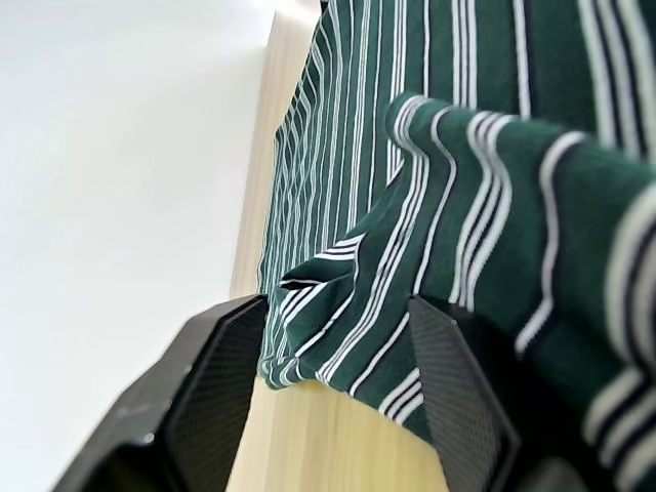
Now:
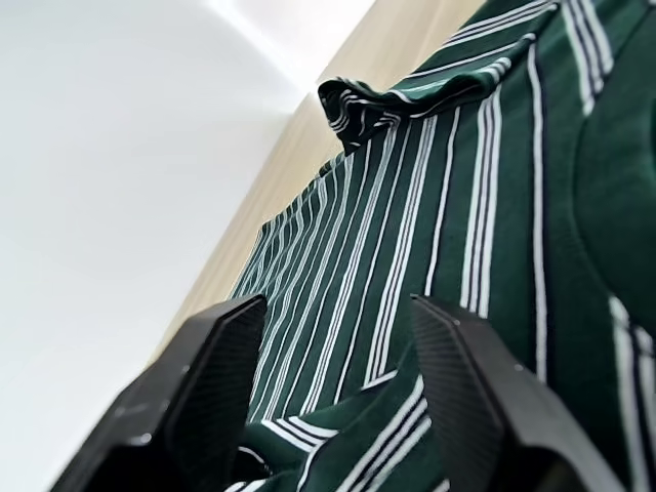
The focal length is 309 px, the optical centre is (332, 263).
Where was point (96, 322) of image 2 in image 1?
[156, 318]
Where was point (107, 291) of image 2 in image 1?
[153, 287]
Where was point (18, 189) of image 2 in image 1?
[29, 214]
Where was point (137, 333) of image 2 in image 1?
hidden
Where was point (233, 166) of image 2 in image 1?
[224, 122]
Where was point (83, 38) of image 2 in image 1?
[25, 36]
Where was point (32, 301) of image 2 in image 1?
[89, 317]
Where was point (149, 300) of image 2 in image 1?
[196, 285]
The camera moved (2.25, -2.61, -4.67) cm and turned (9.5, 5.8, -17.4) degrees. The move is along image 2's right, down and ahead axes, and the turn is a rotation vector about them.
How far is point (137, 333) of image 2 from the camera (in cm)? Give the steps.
Same point in image 1: hidden, so can't triangulate
Estimated depth ~ 57.6 cm
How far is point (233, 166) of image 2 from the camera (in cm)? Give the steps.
Same point in image 1: (224, 122)
Lens distortion: small
Without the rotation = (224, 122) rotated by (-9.5, -5.8, 17.4) degrees = (235, 147)
Shift in y = 147 - 166 = -19 px
Pixels from centre = 147 - 263 = -116 px
Depth = (focal length * move down - pixels from centre * move ahead) / shift = (309 * (-2.61) - (-116) * (-4.67)) / (-19) = (-806.49 - 541.72) / (-19) = -1348.21 / (-19) = 71.0 cm
